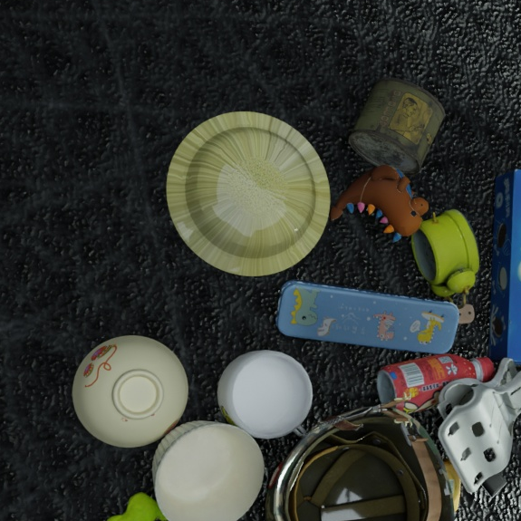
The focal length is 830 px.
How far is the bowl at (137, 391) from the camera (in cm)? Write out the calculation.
Edges: (72, 391), (188, 391)
Real size ≈ 11.8 cm
Size in pixels = 188 − 72 = 116 px
Distance from the camera = focal length × real size ÷ size in pixels = 830 × 11.8 ÷ 116 = 84.4 cm
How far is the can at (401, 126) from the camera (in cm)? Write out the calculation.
Edges: (413, 84), (375, 165)
Real size ≈ 10.3 cm
Size in pixels = √((413 − 375)² + (165 − 84)²) = 89 px
Distance from the camera = focal length × real size ÷ size in pixels = 830 × 10.3 ÷ 89 = 96.1 cm
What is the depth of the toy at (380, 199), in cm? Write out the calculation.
Edges: (346, 188), (426, 214)
Real size ≈ 9.6 cm
Size in pixels = √((426 − 346)² + (214 − 188)²) = 84 px
Distance from the camera = focal length × real size ÷ size in pixels = 830 × 9.6 ÷ 84 = 94.9 cm
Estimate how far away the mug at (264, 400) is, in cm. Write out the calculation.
Edges: (217, 394), (313, 394)
Real size ≈ 10.4 cm
Size in pixels = 313 − 217 = 96 px
Distance from the camera = focal length × real size ÷ size in pixels = 830 × 10.4 ÷ 96 = 89.9 cm
